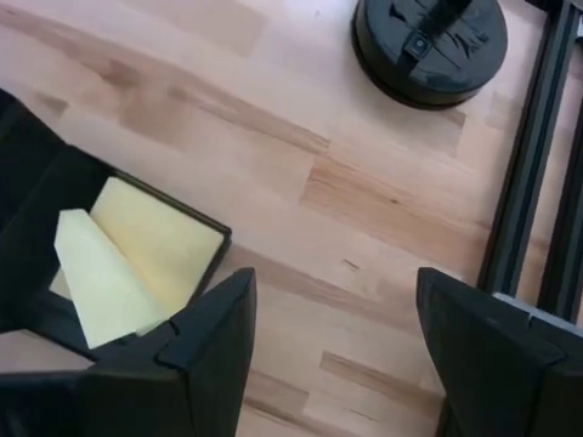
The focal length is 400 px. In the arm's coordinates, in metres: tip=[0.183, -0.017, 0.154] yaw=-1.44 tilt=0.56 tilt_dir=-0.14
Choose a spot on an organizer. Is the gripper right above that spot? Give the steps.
Organizer: pixel (4, 170)
Going straight down, the gripper lands at: (282, 285)
Offset right in the image ≈ -0.138 m
Offset up in the image ≈ 0.050 m
Image right, in the arm's axes = (cos(yaw), sin(yaw)) = (cos(-1.44), sin(-1.44)) = (0.130, -0.991)
Image up, in the arm's axes = (-sin(yaw), cos(yaw)) = (0.991, 0.130)
Move = offset right × image right + offset up × image up = -0.138 × (0.130, -0.991) + 0.050 × (0.991, 0.130) = (0.032, 0.143) m
New position = tip + move = (0.183, -0.017) + (0.032, 0.143) = (0.215, 0.126) m
Length of the move = √(0.032² + 0.143²) = 0.147 m
Lined up (within 0.02 m)? 0.147 ≥ 0.02, so no
